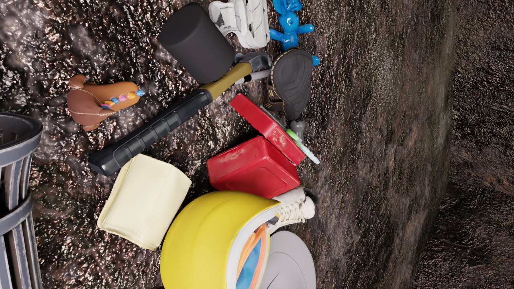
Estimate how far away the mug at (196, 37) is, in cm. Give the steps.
Edge pixels: (172, 14), (222, 75)
Physical size across the view: about 12.1 cm
Apparent size = sqrt((222 - 172)^2 + (75 - 14)^2) = 79 px
Focal length: about 370 px
Depth = focal length * physical size / apparent size = 370 * 12.1 / 79 = 56.7 cm
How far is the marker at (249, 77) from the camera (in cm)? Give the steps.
Edge pixels: (235, 81), (269, 73)
Physical size across the view: about 6.8 cm
Apparent size = sqrt((269 - 235)^2 + (81 - 73)^2) = 35 px
Depth = focal length * physical size / apparent size = 370 * 6.8 / 35 = 71.9 cm
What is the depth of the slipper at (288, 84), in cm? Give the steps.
Edge pixels: (301, 49), (280, 111)
Physical size across the view: about 13.2 cm
Apparent size = sqrt((301 - 280)^2 + (111 - 49)^2) = 65 px
Depth = focal length * physical size / apparent size = 370 * 13.2 / 65 = 75.1 cm
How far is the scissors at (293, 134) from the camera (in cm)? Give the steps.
Edge pixels: (261, 105), (318, 164)
Physical size across the view: about 17.0 cm
Apparent size = sqrt((318 - 261)^2 + (164 - 105)^2) = 82 px
Depth = focal length * physical size / apparent size = 370 * 17.0 / 82 = 76.7 cm
